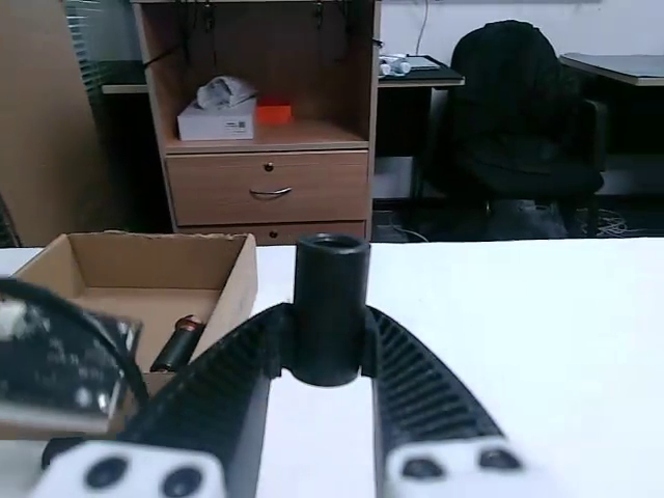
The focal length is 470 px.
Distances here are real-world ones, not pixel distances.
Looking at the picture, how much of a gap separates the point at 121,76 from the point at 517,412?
5.637 ft

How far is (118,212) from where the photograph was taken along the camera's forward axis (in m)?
1.603

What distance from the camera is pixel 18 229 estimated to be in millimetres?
1093

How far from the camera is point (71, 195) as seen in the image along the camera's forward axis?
4.360 feet

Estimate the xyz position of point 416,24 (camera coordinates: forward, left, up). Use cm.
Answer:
(180.2, -28.9, 86.3)

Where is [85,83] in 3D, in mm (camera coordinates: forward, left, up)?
(1453, 791, 513)

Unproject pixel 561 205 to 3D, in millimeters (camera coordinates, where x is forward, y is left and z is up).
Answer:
(1975, -928, 182)

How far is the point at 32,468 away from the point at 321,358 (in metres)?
0.217

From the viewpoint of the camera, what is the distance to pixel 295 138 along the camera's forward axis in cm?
115.8

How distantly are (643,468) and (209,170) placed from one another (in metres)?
1.058

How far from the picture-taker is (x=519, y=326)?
1.149 ft

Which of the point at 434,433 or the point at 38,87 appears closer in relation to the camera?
the point at 434,433

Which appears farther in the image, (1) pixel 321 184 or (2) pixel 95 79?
(2) pixel 95 79

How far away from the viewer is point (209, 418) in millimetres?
86

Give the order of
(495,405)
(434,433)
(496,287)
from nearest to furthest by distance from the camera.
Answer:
(434,433) < (495,405) < (496,287)

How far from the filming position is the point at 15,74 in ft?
3.643

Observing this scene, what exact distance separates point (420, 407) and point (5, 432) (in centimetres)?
27.1

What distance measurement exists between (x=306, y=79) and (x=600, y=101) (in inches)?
45.13

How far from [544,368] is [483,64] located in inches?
62.66

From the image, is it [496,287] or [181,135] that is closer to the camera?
[496,287]

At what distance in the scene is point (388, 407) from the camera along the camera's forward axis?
0.299 ft

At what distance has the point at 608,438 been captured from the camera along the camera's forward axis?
26.0 centimetres

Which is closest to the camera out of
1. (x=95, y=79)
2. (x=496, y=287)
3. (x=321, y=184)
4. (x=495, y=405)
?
(x=495, y=405)
